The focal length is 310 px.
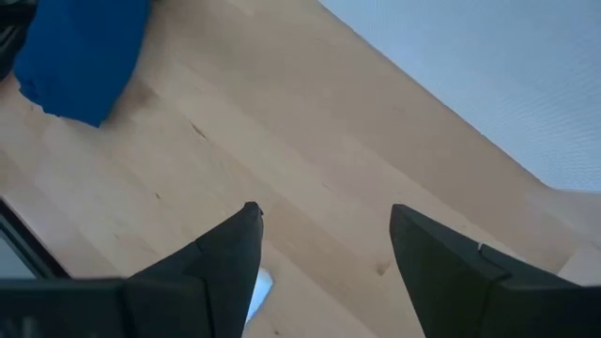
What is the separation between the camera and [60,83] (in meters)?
0.33

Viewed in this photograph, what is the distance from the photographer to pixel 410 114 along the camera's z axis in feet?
1.03

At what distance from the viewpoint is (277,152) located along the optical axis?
0.33 m

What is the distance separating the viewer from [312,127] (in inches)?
13.01

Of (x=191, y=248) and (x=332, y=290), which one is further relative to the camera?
(x=332, y=290)

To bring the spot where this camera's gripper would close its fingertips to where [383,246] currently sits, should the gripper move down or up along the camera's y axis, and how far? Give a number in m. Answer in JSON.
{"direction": "down", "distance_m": 0.059}

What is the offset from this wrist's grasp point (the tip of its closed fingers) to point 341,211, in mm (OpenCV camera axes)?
(33, 26, 203)

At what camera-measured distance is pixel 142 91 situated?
14.89 inches

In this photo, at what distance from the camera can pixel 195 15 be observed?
0.38 m

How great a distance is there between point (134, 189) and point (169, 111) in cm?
10.3

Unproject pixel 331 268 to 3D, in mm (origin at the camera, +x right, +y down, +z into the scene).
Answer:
(32, 102, 306)

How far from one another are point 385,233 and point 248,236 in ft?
0.81

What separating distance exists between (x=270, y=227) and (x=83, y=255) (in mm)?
238

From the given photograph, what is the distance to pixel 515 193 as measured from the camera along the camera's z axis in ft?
0.94

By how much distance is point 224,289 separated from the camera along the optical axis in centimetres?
6.7

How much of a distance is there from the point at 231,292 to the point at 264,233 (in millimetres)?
256

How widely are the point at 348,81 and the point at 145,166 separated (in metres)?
0.26

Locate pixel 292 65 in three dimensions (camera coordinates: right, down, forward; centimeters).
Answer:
(-0.8, -11.8, 34.5)

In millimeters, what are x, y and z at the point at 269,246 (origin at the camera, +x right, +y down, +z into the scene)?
(-31, 83, 320)

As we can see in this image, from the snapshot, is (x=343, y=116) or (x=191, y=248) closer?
(x=191, y=248)

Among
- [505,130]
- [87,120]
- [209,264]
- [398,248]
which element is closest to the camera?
[209,264]

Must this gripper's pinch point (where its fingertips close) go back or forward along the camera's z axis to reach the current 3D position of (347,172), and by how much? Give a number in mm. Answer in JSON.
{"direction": "forward", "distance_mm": 208}

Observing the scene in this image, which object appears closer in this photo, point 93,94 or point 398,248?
point 398,248

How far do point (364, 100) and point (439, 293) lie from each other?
27.3 centimetres

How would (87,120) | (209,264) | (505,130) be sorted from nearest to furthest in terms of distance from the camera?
(209,264) < (505,130) < (87,120)

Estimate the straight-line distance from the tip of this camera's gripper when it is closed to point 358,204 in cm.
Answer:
20.8

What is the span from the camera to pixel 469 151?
0.30 metres
